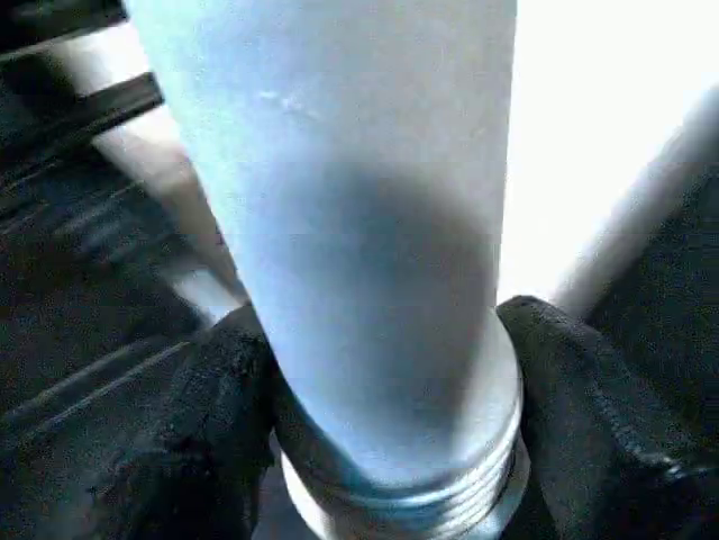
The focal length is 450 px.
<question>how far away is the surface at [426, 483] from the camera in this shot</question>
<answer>Roughly 0.077 m from the viewpoint.</answer>
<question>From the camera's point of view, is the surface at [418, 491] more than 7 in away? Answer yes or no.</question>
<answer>No</answer>
